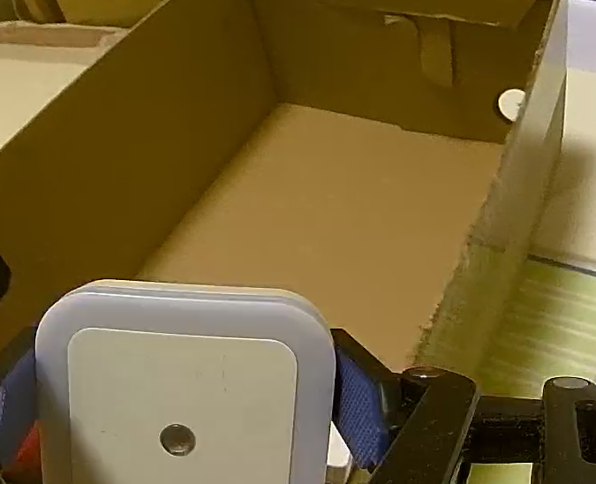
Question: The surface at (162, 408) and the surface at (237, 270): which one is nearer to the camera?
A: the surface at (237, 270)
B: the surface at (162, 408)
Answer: B

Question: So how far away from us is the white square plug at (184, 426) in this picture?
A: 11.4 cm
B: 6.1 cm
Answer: A

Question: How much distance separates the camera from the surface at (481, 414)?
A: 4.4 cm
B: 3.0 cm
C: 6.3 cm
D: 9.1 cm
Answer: D

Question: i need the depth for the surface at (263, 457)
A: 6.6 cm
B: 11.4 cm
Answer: B

